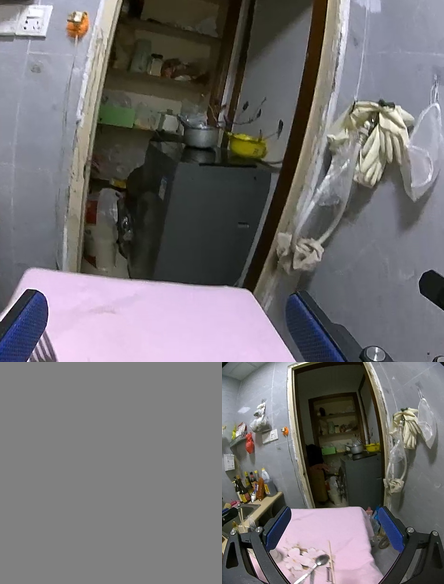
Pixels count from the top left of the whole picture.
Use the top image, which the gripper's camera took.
What distance separates the point at (x=98, y=236) from the camera?
(A) 335 cm
(B) 163 cm
(C) 1417 cm
(D) 689 cm
B
Work out how far the point at (x=366, y=196) is from the camera's viewpoint.
(A) 86 cm
(B) 183 cm
A
depth from camera for the pink tablecloth @ (x=172, y=329)
(A) 63 cm
(B) 42 cm
B
Distance of the pink tablecloth @ (x=172, y=329) relative to the grey cabinet @ (x=209, y=221)?
(A) 53 cm
(B) 32 cm
(C) 19 cm
(D) 88 cm
D
